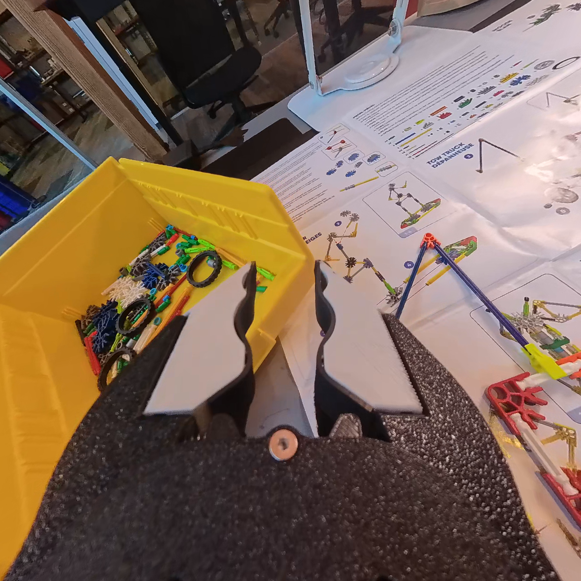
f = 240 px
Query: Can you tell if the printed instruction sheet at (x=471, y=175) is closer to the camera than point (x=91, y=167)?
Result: Yes
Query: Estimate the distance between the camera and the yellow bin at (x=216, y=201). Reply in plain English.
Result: The camera is separated from the yellow bin at (x=216, y=201) by 19.5 cm.
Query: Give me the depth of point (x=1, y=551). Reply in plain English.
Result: In this image, the depth of point (x=1, y=551) is roughly 10.5 cm.
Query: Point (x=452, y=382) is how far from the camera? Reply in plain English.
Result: The camera is separated from point (x=452, y=382) by 7.0 cm.
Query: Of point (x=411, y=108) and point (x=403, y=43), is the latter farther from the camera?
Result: Yes
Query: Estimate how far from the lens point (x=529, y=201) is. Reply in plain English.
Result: From where the picture was taken, point (x=529, y=201) is about 18.2 cm away.
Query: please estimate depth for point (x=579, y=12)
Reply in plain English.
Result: Point (x=579, y=12) sits 25.7 cm from the camera.
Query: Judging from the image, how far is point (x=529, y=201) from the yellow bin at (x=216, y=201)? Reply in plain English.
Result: The vector from point (x=529, y=201) to the yellow bin at (x=216, y=201) has a length of 23.8 cm.
